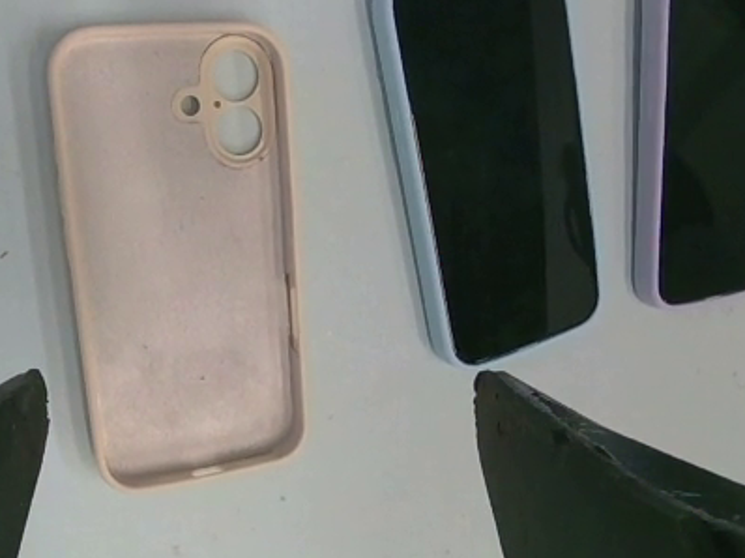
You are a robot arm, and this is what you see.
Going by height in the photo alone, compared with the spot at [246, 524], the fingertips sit higher.
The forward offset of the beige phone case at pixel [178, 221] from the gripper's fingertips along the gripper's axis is 10 centimetres.
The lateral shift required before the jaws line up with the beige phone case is 3 centimetres left.
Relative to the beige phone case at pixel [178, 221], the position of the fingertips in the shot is lower.
